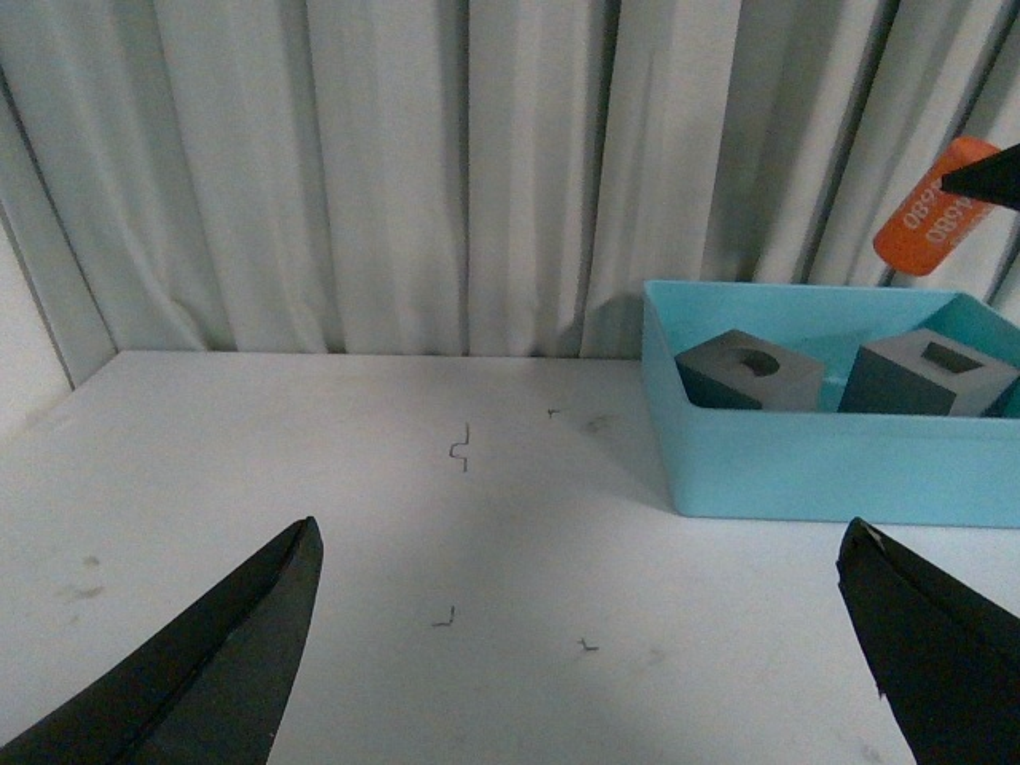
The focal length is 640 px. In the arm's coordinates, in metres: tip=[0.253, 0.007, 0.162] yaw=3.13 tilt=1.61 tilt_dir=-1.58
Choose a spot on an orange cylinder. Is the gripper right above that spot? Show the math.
Orange cylinder: at (933, 219)
Where the gripper would land: below the image
Gap right in the image ≈ 0.236 m
Gap up in the image ≈ 0.287 m
Image right, in the arm's axes = (cos(yaw), sin(yaw)) = (cos(3.13), sin(3.13)) = (-1.000, 0.012)
Image up, in the arm's axes = (-sin(yaw), cos(yaw)) = (-0.012, -1.000)
Move = gap right * image right + gap up * image up = 0.236 * (-1.000, 0.012) + 0.287 * (-0.012, -1.000) = (-0.239, -0.284) m
New position = tip + move = (0.253, 0.007) + (-0.239, -0.284) = (0.014, -0.277) m
Distance to move = sqrt((-0.239)^2 + (-0.284)^2) = 0.371 m
Lined up (within 0.02 m)? 0.371 >= 0.02, so no
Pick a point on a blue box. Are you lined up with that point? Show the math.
Blue box: at (738, 462)
Where the gripper would land: below the image
Gap right in the image ≈ 0.158 m
Gap up in the image ≈ 0.291 m
Image right, in the arm's axes = (cos(yaw), sin(yaw)) = (cos(3.13), sin(3.13)) = (-1.000, 0.012)
Image up, in the arm's axes = (-sin(yaw), cos(yaw)) = (-0.012, -1.000)
Move = gap right * image right + gap up * image up = 0.158 * (-1.000, 0.012) + 0.291 * (-0.012, -1.000) = (-0.161, -0.289) m
New position = tip + move = (0.253, 0.007) + (-0.161, -0.289) = (0.092, -0.282) m
Distance to move = sqrt((-0.161)^2 + (-0.289)^2) = 0.331 m
Lined up (within 0.02 m)? 0.331 >= 0.02, so no
